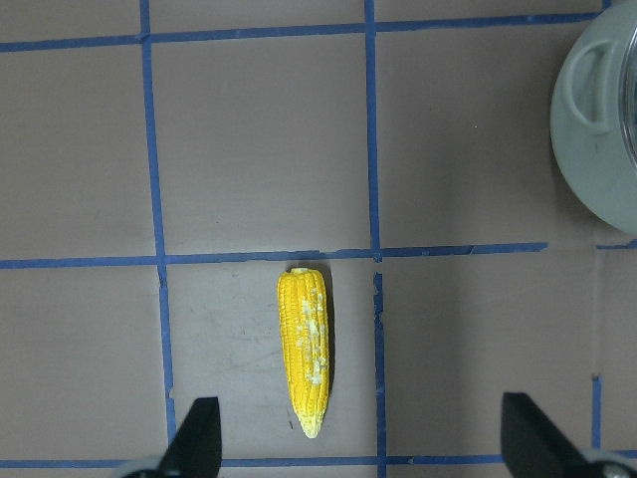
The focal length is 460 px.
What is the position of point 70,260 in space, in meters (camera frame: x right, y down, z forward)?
(-0.283, 0.022, 0.521)

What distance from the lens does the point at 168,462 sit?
4.37 inches

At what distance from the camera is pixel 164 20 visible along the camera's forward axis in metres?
0.49

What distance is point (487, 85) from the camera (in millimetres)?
487

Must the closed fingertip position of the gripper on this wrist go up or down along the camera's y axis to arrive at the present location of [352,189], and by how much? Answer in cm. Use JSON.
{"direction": "up", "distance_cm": 11.3}

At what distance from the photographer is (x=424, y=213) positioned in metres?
0.50

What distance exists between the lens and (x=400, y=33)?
19.12 inches

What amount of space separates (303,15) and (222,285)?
0.30 metres

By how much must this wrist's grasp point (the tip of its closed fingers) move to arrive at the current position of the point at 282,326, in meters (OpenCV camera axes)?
(-0.053, 0.031, 0.321)

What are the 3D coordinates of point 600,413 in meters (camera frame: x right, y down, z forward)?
(0.314, 0.194, 0.517)

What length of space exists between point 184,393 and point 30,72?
15.58 inches

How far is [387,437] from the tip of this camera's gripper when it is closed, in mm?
409

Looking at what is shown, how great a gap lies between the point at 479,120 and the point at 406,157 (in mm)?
85

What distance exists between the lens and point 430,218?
0.50m

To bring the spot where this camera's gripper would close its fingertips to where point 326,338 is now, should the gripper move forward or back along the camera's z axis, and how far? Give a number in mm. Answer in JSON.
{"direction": "forward", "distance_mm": 329}

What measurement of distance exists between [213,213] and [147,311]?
0.14m

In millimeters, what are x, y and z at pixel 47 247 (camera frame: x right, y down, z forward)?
(-309, 7, 520)

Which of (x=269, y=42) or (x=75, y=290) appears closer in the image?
(x=269, y=42)

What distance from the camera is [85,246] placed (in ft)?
1.70

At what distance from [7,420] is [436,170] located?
573mm

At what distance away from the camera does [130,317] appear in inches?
20.66

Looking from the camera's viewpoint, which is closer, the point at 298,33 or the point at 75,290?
the point at 298,33

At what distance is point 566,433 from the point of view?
0.52 m

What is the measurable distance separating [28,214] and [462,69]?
502 mm
